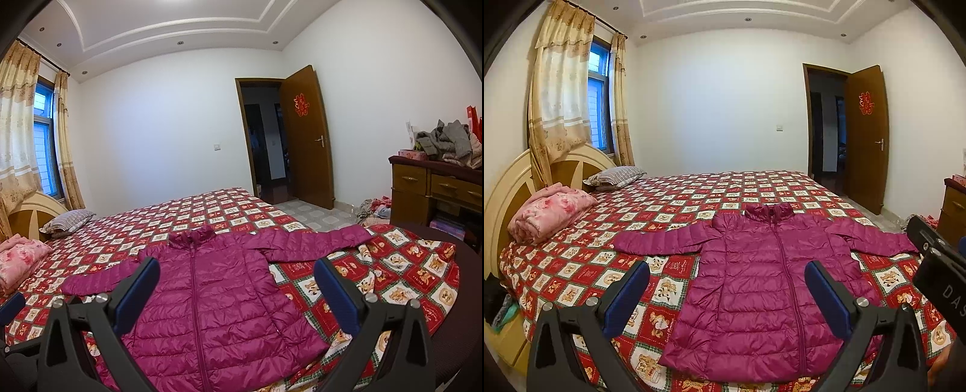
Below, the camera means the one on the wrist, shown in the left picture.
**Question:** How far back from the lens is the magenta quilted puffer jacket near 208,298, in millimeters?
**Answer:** I'd say 390 mm.

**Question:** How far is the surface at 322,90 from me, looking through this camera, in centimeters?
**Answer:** 190.2 cm, roughly.

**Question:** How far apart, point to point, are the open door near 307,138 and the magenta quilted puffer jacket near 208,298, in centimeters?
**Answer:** Approximately 261.7 cm.

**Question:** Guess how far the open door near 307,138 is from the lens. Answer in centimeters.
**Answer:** Close to 243.5 cm.

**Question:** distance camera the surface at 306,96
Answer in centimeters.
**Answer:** The depth is 213.6 cm.

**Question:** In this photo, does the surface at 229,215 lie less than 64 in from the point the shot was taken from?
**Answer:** Yes

